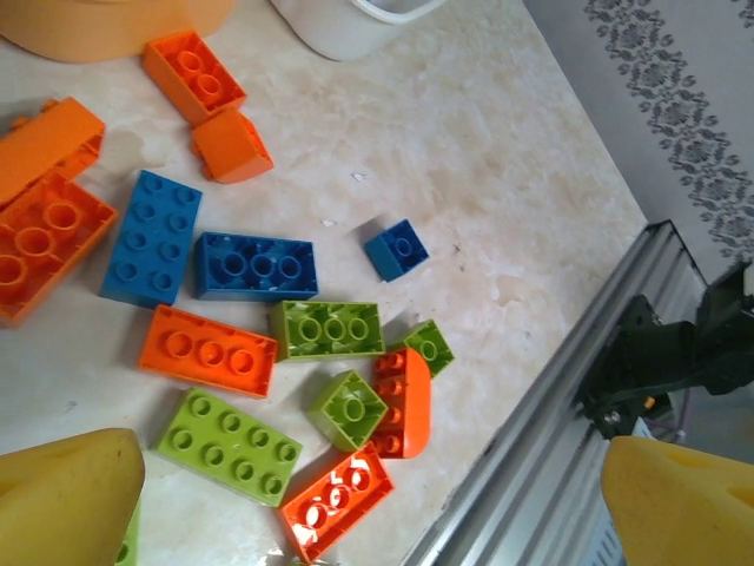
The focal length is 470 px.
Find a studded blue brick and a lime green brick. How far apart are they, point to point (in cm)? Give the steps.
Studded blue brick: pixel (153, 247), depth ≈ 22.2 cm
Lime green brick: pixel (210, 436), depth ≈ 21.1 cm
Gap in the image plane ≈ 9.3 cm
Depth gap = 22.2 − 21.1 = 1.1 cm
Total distance = √(gap in the image plane² + depth gap²) = √(9.3² + 1.1²) = 9.4 cm
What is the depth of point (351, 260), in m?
0.31
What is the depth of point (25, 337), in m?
0.20
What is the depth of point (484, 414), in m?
0.34
